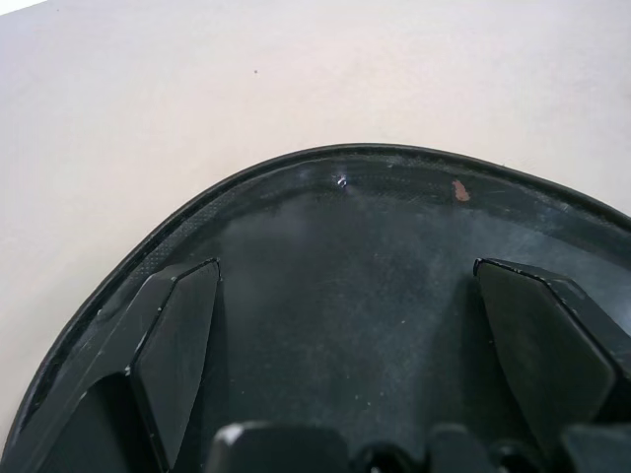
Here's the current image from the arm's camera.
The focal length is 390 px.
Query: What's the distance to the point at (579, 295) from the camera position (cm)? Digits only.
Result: 7.1
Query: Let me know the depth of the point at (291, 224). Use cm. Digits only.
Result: 11.8
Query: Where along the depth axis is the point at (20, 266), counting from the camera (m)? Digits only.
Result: 0.123
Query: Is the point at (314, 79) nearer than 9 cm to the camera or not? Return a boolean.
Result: false
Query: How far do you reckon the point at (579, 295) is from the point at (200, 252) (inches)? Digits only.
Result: 3.6
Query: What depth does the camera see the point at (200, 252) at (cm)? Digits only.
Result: 11.2
